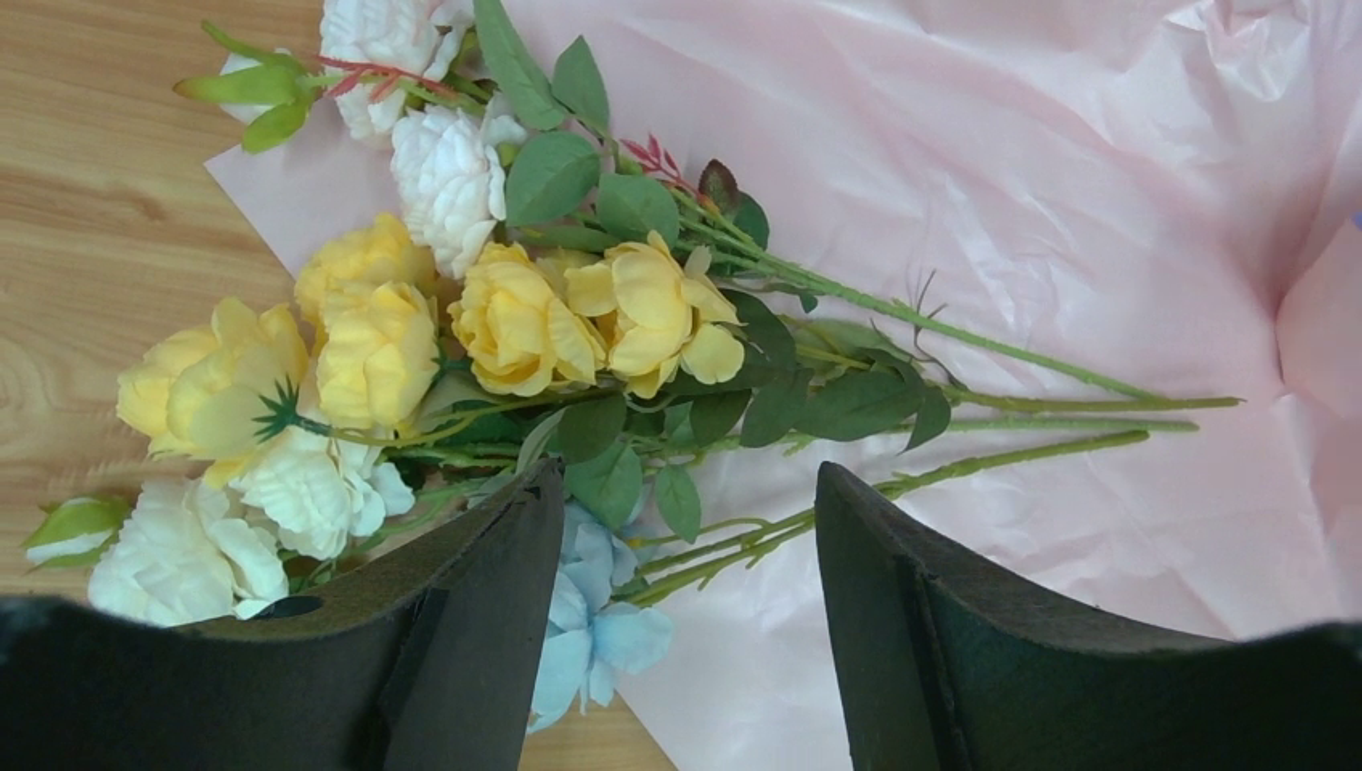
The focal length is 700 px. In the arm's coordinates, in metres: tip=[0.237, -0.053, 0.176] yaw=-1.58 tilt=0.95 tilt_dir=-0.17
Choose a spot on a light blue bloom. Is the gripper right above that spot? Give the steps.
Light blue bloom: pixel (607, 638)
Spot straight below the gripper: (615, 449)
Error right in the picture ≈ -0.005 m
Error up in the picture ≈ -0.066 m
Picture right, in the arm's axes = (cos(yaw), sin(yaw)) = (cos(-1.58), sin(-1.58)) = (-0.009, -1.000)
Picture up, in the arm's axes = (-sin(yaw), cos(yaw)) = (1.000, -0.009)
Move = error right × picture right + error up × picture up = -0.005 × (-0.009, -1.000) + (-0.066) × (1.000, -0.009) = (-0.066, 0.006) m
Target = tip + move = (0.237, -0.053) + (-0.066, 0.006) = (0.171, -0.047) m
Distance to move = √((-0.066)² + 0.006²) = 0.066 m
Lined up (within 0.02 m)? 0.066 ≥ 0.02, so no
